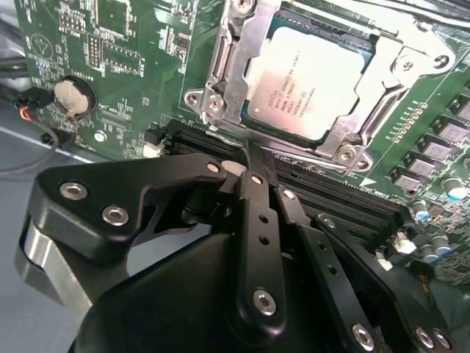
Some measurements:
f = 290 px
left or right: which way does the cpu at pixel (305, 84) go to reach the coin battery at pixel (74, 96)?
left
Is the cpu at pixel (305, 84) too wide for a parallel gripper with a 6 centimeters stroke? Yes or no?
no
